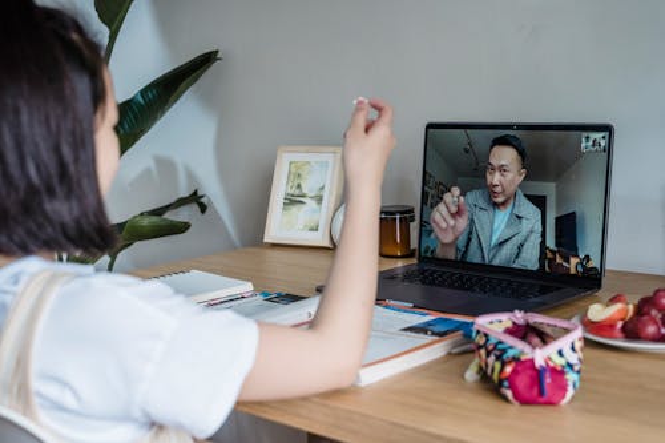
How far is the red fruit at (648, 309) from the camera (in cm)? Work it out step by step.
Opposite edges: (636, 305), (663, 312)
Real size ≈ 3.5 cm
Size in pixels = sqrt((663 - 636)^2 + (312 - 305)^2) = 28 px
Focal length ≈ 880 px
Depth = focal length * real size / size in pixels = 880 * 3.5 / 28 = 110.0 cm
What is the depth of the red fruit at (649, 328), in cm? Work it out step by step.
Opposite edges: (633, 328), (664, 328)
Real size ≈ 3.9 cm
Size in pixels = 664 - 633 = 31 px
Depth = focal length * real size / size in pixels = 880 * 3.9 / 31 = 110.7 cm
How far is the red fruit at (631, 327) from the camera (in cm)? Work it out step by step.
Opposite edges: (634, 316), (634, 339)
Real size ≈ 2.9 cm
Size in pixels = 339 - 316 = 23 px
Depth = focal length * real size / size in pixels = 880 * 2.9 / 23 = 111.0 cm
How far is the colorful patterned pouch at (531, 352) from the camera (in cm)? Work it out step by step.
Opposite edges: (465, 372), (580, 371)
Real size ≈ 12.1 cm
Size in pixels = sqrt((580 - 465)^2 + (372 - 371)^2) = 115 px
Depth = focal length * real size / size in pixels = 880 * 12.1 / 115 = 92.6 cm
